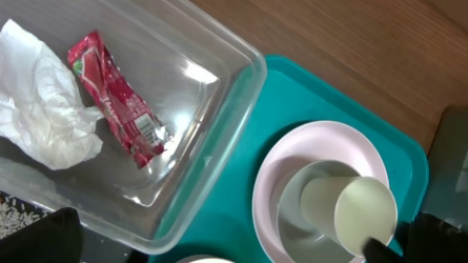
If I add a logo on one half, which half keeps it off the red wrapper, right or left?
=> Right
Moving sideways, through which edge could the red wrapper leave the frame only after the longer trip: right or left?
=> Right
